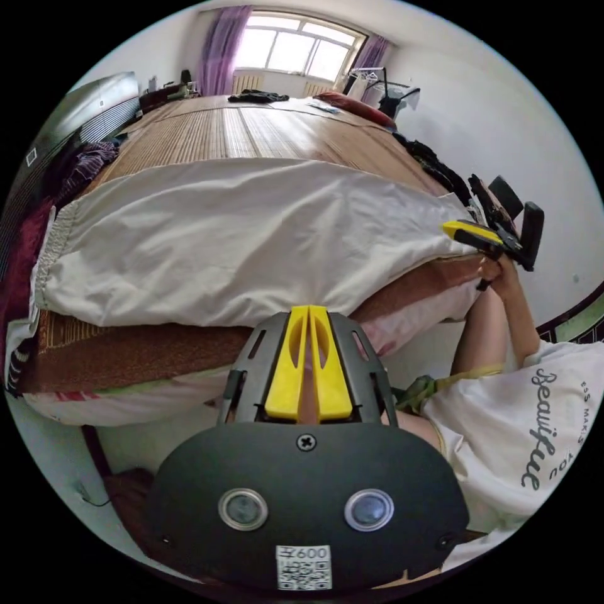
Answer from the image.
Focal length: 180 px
[request] camera to point (173,204) distance pls
[reply] 0.265 m
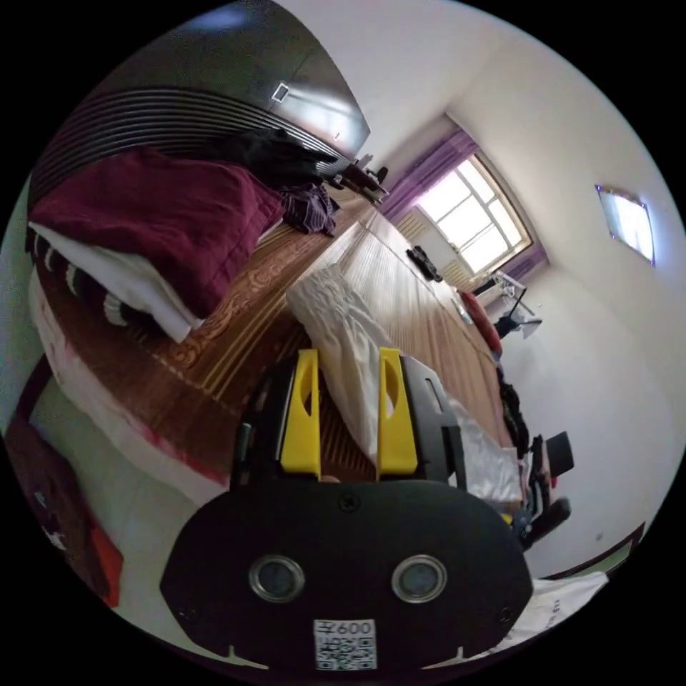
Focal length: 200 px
[request] camera to point (422,296) distance pls
[reply] 1.352 m
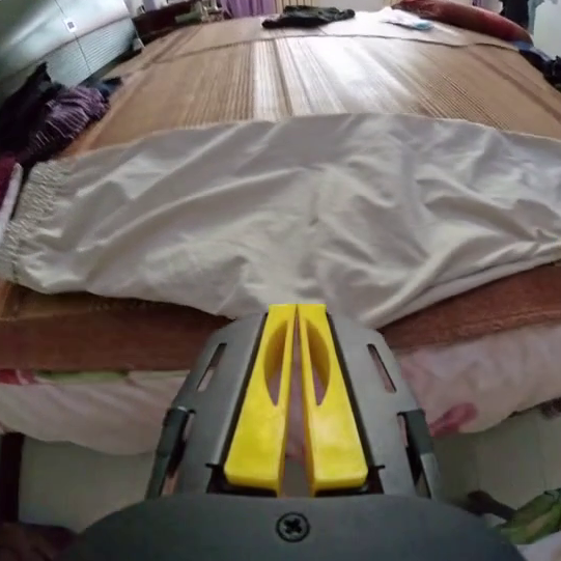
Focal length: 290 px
[request] camera to point (193,326) distance pls
[reply] 0.379 m
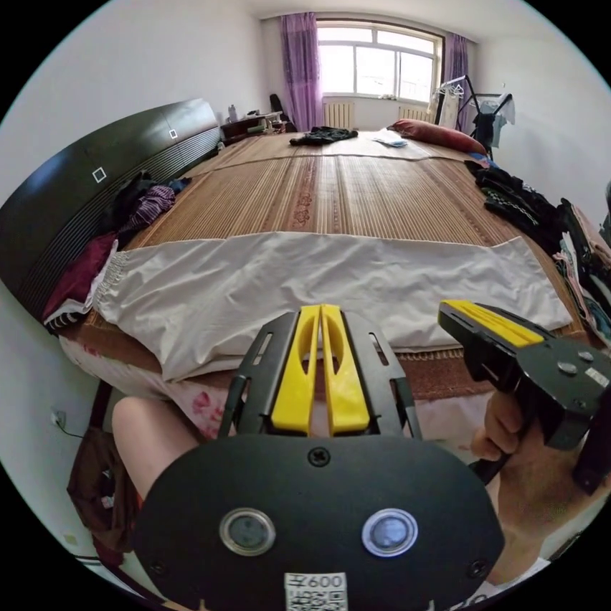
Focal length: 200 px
[request] camera to point (248,224) distance pls
[reply] 0.816 m
